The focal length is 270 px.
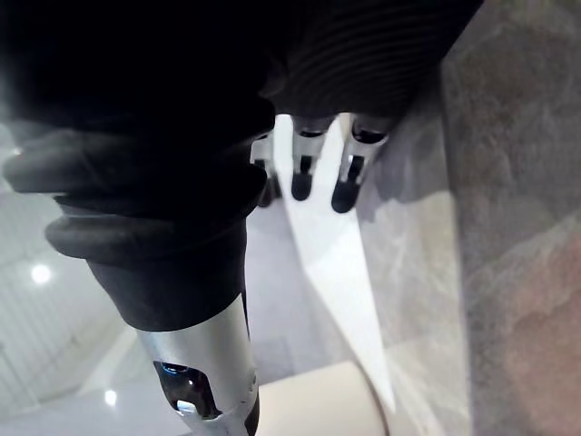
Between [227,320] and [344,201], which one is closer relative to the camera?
[227,320]

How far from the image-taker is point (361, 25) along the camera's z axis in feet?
0.210

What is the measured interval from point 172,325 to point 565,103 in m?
0.153

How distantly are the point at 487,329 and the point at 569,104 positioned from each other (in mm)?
98

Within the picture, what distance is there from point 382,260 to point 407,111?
0.378 feet

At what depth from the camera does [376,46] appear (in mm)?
70

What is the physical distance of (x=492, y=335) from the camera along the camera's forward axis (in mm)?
128

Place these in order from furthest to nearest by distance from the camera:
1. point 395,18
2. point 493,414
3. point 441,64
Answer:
point 493,414, point 441,64, point 395,18

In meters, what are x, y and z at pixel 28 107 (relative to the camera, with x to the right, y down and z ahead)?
(-0.041, -0.019, 0.043)

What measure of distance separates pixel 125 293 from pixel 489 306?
0.477 feet

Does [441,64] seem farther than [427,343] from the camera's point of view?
No

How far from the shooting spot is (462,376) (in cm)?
14.6

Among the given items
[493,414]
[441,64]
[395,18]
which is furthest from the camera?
[493,414]

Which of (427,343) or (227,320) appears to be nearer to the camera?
(227,320)

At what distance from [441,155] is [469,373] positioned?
11.3 cm

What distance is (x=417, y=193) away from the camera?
0.458 feet

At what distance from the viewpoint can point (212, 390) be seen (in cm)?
8.7

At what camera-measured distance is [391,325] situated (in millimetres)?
219

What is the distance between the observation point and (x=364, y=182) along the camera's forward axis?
0.181 meters

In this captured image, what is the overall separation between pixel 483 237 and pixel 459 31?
8.1 cm

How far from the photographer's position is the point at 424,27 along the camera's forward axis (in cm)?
6.6

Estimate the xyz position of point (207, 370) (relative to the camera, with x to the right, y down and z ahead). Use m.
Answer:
(-0.023, 0.043, 0.083)

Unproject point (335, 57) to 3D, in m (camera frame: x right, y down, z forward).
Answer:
(0.014, -0.046, 0.073)
